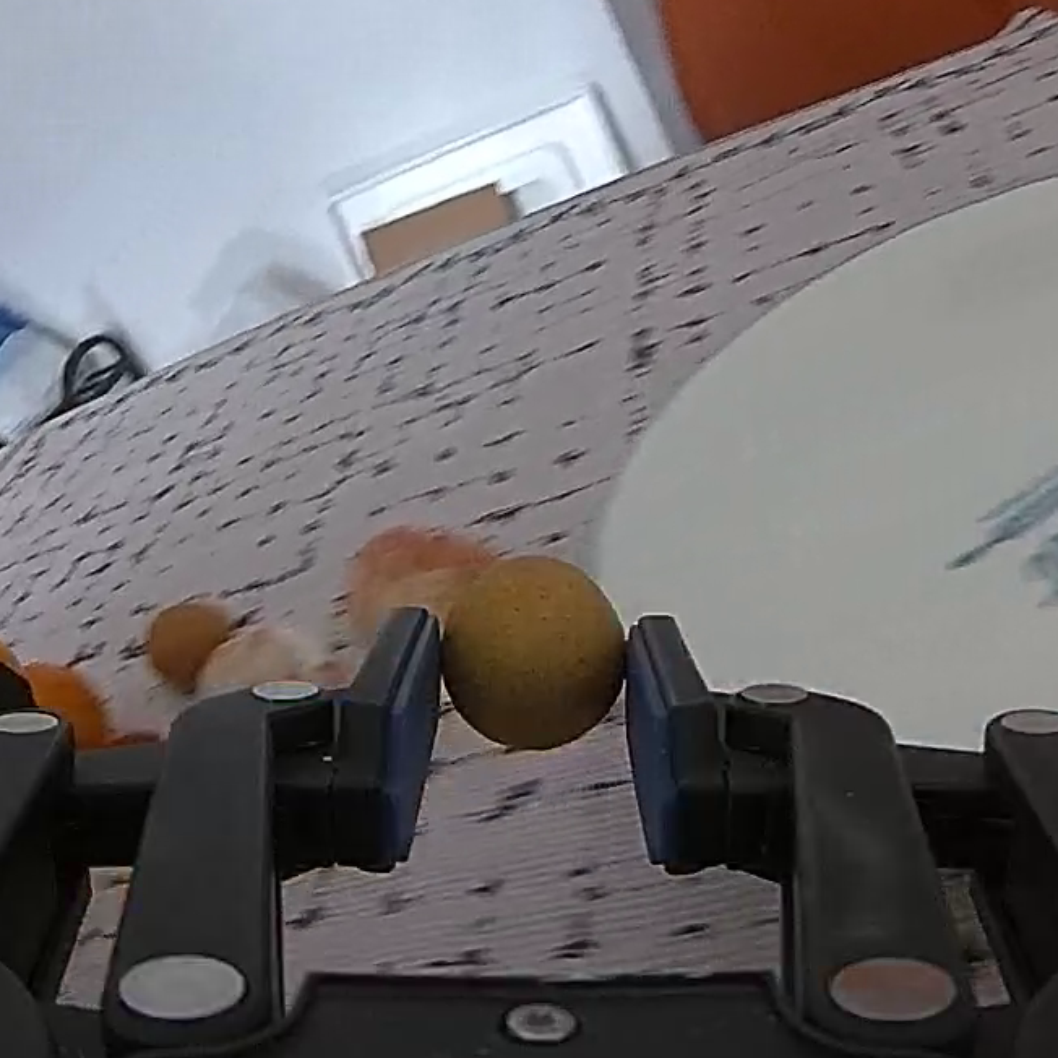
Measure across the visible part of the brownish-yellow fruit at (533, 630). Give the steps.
Actual span ≈ 2.0 cm
Edges: (533, 557), (533, 748)
Span in pixels = 748 - 557 = 191 px
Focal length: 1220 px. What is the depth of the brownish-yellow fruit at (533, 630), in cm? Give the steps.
Depth = focal length · actual span / span in pixels = 1220 · 2.0 / 191 = 12.8 cm
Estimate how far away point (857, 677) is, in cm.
22.3
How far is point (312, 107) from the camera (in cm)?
185.4
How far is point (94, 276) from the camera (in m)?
2.030
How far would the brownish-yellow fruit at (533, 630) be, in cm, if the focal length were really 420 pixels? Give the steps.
Depth = focal length · actual span / span in pixels = 420 · 2.0 / 191 = 4.4 cm
